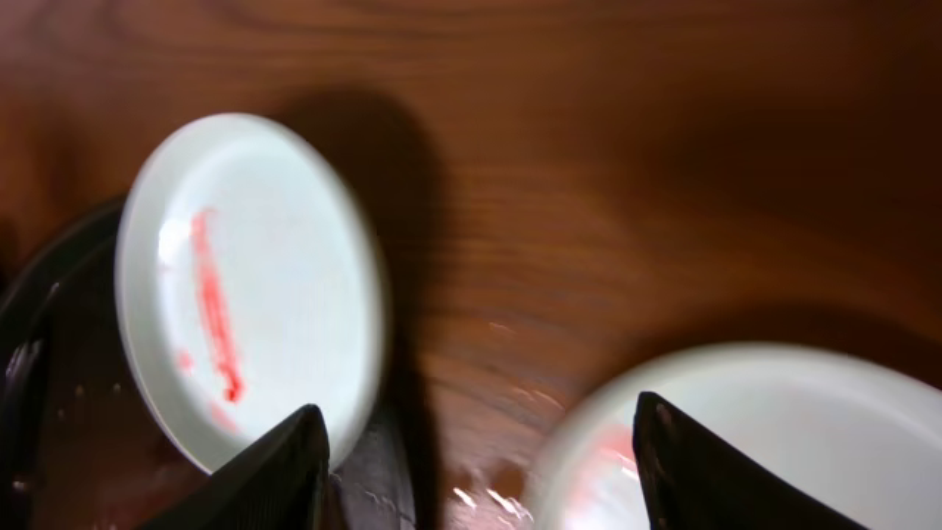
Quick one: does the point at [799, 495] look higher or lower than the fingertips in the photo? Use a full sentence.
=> In the photo, the point at [799, 495] appears lower than the fingertips.
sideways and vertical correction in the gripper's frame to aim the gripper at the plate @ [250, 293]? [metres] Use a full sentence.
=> In the gripper frame, pointing the fingers straight at the plate @ [250, 293] calls for a shift of 0.115 metres to the left and 0.048 metres down.
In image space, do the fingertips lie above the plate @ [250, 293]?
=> No.
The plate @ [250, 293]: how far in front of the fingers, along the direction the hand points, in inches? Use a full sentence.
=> In the pointing direction, the distance still to close between the jaws and the plate @ [250, 293] is 5.9 inches.
